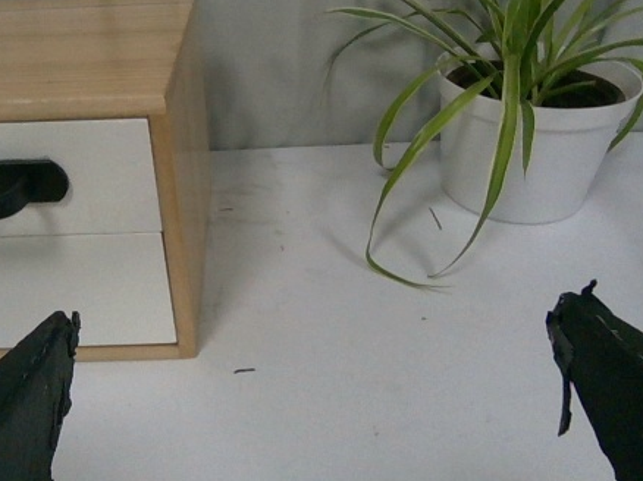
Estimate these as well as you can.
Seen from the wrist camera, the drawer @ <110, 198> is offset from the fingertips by 8.8 centimetres to the left.
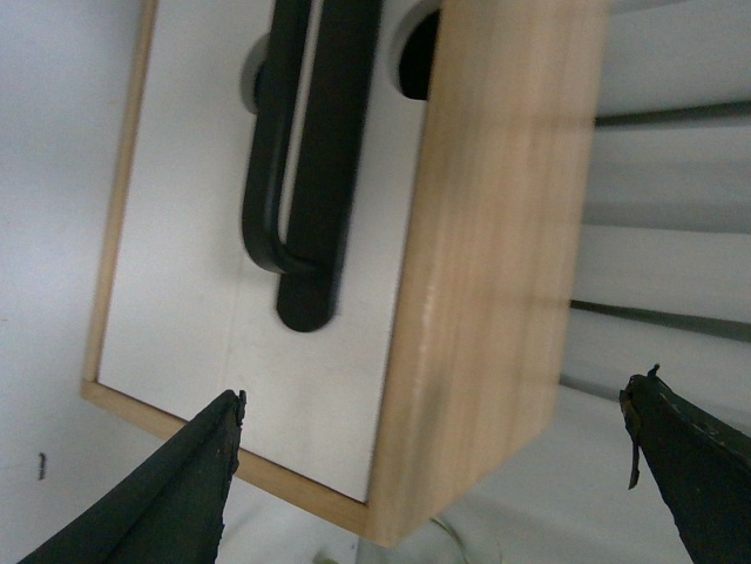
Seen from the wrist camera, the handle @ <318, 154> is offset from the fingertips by 2.9 centimetres to the left.
